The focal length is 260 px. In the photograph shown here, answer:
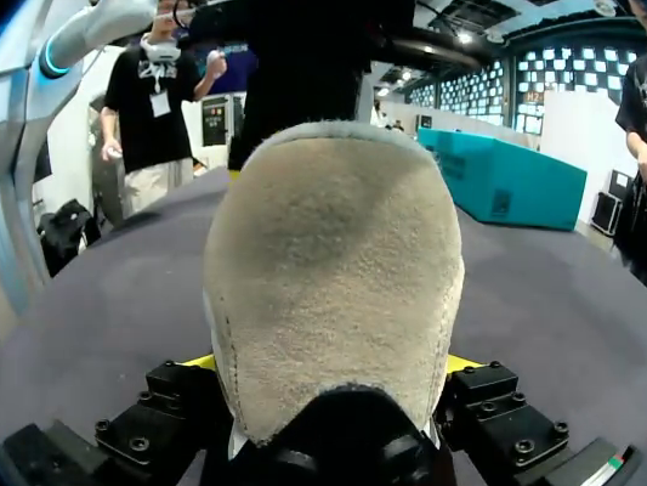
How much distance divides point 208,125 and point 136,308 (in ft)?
16.331

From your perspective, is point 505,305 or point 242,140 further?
point 505,305

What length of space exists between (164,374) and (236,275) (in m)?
0.047

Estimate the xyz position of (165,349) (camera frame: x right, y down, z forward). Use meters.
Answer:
(-0.110, 0.071, 0.142)

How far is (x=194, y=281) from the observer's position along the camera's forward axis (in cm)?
21.7

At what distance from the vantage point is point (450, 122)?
4922mm

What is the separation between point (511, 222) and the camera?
35.8 centimetres

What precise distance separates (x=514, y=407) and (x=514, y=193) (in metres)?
0.409

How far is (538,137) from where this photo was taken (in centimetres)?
393.3

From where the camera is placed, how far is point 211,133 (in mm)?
4168

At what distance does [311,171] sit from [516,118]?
22.721 ft

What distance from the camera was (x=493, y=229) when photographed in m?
0.341

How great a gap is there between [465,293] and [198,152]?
4646 mm

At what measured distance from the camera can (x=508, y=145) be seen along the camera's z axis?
0.986ft

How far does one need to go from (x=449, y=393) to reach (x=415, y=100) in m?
7.195

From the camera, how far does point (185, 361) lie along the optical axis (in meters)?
0.135

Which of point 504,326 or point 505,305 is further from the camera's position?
point 505,305

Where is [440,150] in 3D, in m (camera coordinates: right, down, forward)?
(0.254, -0.209, 0.497)

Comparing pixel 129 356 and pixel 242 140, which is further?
pixel 129 356

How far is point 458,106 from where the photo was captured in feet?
17.503

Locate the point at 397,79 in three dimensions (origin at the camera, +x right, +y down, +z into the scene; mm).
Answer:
(1894, -4357, 5575)

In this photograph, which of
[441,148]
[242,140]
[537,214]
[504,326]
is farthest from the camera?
[441,148]

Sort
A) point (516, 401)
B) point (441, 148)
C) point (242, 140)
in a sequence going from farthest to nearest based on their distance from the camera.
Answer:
point (441, 148), point (242, 140), point (516, 401)
